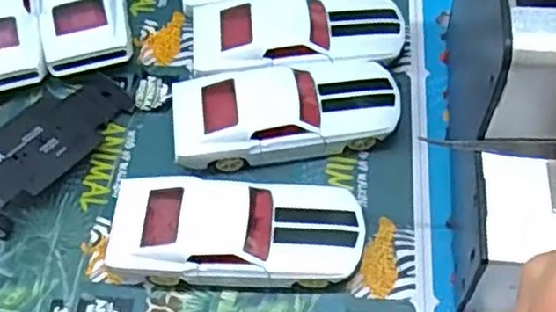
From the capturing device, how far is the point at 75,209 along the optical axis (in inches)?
15.29

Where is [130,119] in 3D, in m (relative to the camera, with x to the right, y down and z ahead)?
(-0.090, -0.022, 0.414)

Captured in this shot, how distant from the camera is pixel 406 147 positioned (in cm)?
39.3

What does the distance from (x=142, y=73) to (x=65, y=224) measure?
0.108 metres

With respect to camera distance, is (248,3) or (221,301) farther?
(248,3)

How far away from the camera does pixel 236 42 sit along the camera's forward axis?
403 mm

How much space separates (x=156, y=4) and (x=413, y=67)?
0.593ft

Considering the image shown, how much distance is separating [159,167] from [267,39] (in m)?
0.100

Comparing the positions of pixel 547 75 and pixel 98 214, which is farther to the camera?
pixel 98 214

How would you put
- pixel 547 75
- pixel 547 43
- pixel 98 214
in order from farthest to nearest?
pixel 98 214, pixel 547 75, pixel 547 43

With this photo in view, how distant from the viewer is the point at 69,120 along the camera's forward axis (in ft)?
1.314

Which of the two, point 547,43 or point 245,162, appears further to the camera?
point 245,162

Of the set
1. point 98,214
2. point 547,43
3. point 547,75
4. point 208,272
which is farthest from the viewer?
point 98,214

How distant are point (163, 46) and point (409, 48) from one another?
16.1 centimetres

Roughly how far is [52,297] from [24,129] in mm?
99

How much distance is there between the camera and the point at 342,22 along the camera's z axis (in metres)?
0.411

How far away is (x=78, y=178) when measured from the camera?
39.8 centimetres

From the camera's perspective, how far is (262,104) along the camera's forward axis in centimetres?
37.2

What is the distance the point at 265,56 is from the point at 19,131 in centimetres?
14.9

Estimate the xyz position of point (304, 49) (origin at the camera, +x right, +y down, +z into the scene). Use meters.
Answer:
(0.016, -0.064, 0.399)

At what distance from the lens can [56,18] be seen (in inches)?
16.43

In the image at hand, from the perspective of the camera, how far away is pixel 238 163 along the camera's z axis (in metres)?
0.388

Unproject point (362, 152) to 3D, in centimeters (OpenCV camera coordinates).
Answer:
(5.0, -0.2, 39.2)
